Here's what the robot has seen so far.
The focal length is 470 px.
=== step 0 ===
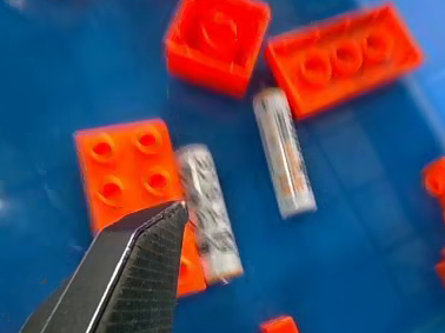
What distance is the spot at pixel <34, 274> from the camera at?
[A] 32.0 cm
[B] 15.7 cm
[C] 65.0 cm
[B]
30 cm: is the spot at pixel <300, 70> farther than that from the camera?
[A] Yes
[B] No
[B]
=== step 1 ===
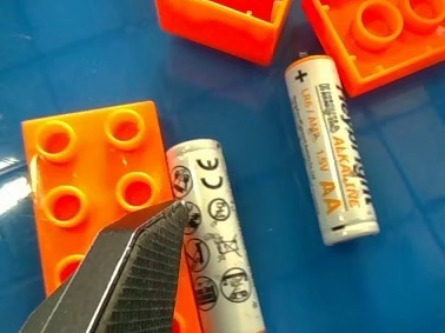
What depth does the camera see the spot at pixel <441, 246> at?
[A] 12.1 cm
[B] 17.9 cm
[A]
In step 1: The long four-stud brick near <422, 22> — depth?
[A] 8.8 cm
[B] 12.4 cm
[B]
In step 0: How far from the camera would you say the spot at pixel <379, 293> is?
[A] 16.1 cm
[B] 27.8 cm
[A]
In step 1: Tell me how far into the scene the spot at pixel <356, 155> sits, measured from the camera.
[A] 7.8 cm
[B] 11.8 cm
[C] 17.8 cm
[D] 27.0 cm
[B]
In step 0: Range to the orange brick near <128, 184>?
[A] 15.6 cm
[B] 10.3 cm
[A]
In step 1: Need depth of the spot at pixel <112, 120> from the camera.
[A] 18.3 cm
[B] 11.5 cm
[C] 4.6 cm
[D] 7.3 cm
[B]
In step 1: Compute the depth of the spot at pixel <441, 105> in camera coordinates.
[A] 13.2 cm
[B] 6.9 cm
[A]
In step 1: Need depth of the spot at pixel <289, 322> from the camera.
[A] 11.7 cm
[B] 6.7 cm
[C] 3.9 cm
[A]
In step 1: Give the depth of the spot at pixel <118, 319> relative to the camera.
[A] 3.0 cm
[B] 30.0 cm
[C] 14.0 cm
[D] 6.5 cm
[D]
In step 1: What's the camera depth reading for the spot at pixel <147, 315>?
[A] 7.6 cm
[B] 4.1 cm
[A]
